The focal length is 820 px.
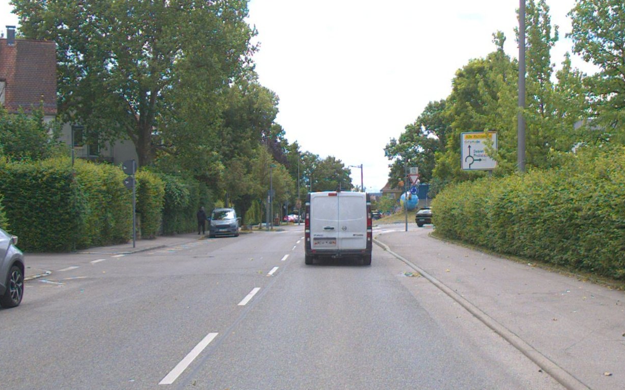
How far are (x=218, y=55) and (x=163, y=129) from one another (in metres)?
8.87

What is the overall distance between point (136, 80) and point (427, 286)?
1821 inches

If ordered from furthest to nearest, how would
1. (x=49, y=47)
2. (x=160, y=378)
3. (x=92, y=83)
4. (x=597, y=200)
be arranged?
(x=92, y=83), (x=49, y=47), (x=597, y=200), (x=160, y=378)

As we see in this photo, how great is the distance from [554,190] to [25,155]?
2556 centimetres

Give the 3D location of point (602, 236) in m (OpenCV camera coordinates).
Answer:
(5.64, 0.76, 15.70)

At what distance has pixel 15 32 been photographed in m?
53.8

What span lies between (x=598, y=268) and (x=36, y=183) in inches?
796

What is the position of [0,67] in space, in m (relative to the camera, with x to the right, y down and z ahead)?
(-19.27, -7.51, 52.34)

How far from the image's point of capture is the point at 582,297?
41.6 ft

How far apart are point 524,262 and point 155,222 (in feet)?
89.5

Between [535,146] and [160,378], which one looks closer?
[160,378]

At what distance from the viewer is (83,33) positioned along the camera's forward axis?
66.3 metres

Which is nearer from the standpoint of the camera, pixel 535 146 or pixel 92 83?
pixel 535 146

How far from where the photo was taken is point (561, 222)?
18.5 meters

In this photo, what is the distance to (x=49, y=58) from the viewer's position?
5373 cm

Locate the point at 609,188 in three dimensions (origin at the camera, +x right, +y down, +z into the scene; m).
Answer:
(5.68, -0.12, 15.48)

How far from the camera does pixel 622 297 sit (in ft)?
40.9

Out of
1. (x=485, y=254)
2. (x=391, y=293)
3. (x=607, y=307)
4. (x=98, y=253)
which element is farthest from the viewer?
(x=98, y=253)

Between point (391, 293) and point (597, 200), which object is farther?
point (597, 200)

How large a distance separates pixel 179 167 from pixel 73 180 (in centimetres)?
2504

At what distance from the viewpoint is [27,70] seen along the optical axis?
5275 cm

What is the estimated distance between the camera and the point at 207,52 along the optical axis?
185ft

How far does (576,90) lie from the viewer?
21821 mm
